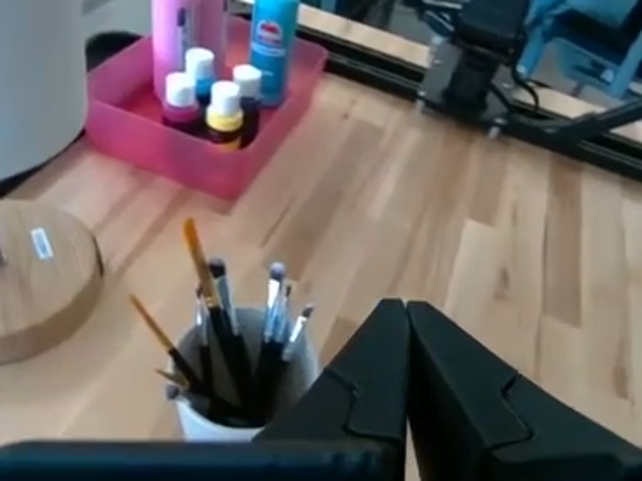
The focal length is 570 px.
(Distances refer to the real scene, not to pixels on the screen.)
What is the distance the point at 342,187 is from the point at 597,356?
0.306 metres

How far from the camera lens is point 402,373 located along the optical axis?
7.5cm

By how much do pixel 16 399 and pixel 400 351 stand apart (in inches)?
15.64

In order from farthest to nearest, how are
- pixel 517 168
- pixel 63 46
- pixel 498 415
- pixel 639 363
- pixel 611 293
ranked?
pixel 517 168, pixel 611 293, pixel 639 363, pixel 63 46, pixel 498 415

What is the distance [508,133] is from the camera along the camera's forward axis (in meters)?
0.757

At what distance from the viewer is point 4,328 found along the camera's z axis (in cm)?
39.7

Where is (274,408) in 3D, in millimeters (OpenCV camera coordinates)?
(-28, 104, 351)

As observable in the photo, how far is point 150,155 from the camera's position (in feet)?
1.855

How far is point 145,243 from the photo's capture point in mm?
517

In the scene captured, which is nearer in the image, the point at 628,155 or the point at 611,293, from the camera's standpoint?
the point at 611,293

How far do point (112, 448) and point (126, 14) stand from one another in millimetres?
2962

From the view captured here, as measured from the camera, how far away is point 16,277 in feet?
1.405

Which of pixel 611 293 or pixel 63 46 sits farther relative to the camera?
pixel 611 293

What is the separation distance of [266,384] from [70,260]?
7.84 inches

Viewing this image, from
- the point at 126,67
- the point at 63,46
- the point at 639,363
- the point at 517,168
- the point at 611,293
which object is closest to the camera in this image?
the point at 63,46

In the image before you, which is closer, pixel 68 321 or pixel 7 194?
pixel 68 321

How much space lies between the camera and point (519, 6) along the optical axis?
2.152 ft

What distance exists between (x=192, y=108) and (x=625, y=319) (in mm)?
475

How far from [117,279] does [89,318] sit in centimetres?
4.3

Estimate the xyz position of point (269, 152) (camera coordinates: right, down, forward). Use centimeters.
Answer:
(-5.5, -9.6, 61.9)

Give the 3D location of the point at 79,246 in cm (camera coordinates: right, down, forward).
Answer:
(-19.1, 0.5, 45.8)

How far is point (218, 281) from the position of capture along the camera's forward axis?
0.330m

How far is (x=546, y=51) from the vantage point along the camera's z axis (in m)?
2.114
